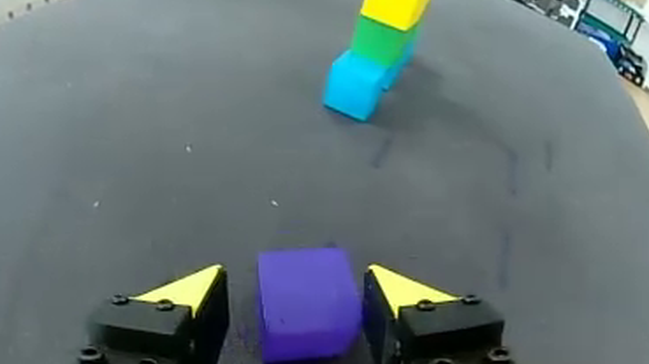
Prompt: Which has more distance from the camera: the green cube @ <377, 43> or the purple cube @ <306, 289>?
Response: the green cube

